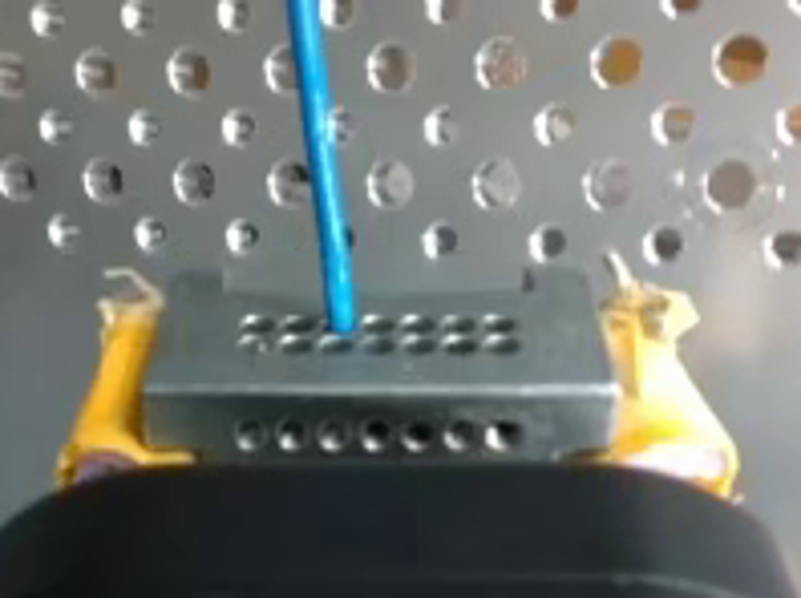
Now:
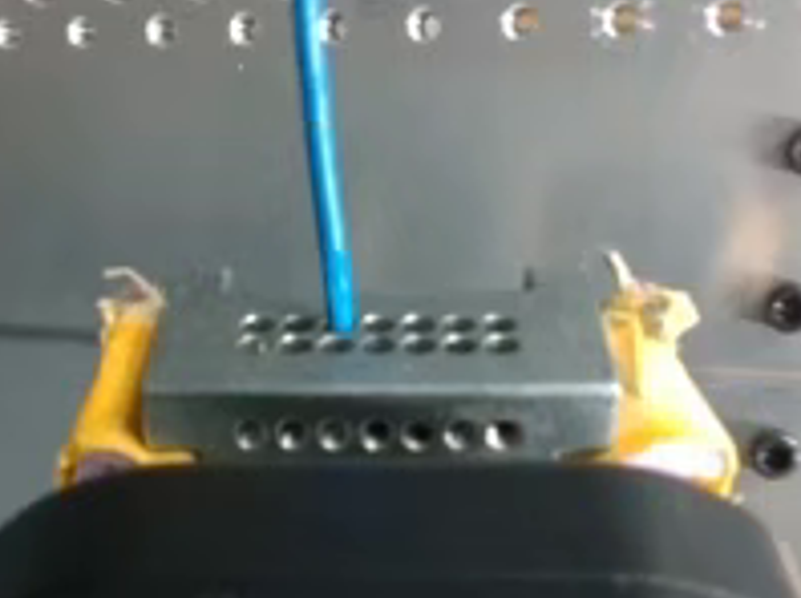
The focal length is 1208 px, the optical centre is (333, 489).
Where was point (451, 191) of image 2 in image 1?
out of view
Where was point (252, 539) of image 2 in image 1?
on the gripper
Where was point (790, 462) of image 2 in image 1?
out of view
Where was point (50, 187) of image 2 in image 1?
hidden
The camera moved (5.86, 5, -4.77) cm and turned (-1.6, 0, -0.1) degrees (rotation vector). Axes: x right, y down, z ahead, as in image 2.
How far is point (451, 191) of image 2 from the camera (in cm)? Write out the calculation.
Match in image 1: out of view, so can't triangulate
Depth ≈ 26.1 cm
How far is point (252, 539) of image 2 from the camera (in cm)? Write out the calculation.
Match in image 1: it moves with the camera, so can't triangulate
Depth ≈ 8.7 cm
